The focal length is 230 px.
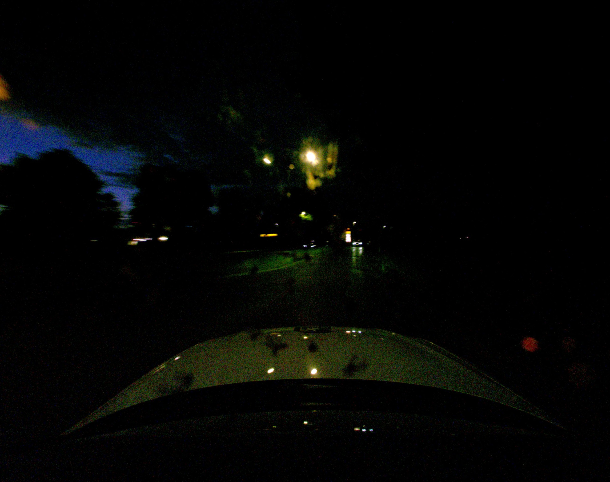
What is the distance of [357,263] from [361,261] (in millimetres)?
1498

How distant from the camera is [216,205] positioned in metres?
41.0

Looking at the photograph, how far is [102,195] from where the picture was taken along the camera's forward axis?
26.0 metres

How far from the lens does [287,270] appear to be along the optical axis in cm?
1076

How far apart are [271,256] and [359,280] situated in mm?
6323

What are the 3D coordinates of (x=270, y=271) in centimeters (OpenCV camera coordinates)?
(-175, 142, 1041)

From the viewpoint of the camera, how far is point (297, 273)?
32.4 ft

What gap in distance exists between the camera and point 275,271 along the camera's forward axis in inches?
403

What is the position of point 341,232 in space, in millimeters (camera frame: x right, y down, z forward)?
(9810, -2286, 70358)

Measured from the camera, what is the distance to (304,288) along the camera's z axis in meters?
6.99

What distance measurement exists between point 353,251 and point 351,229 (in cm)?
5100

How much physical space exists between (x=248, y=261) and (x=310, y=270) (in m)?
3.00

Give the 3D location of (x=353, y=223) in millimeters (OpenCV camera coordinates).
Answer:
(14900, -5515, 77496)

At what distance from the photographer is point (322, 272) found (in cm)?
1029

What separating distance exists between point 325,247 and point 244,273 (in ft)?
56.0

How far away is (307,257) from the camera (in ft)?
59.2

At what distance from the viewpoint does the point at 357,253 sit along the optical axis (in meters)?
23.1
